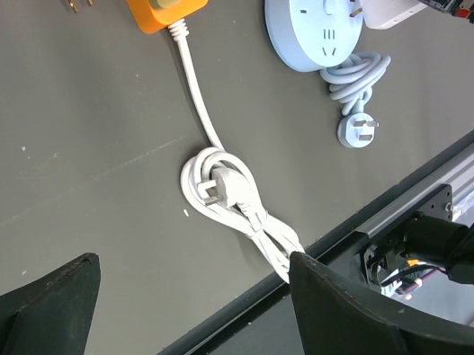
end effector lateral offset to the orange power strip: left by 3.0 cm
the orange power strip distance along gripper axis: 17.7 cm
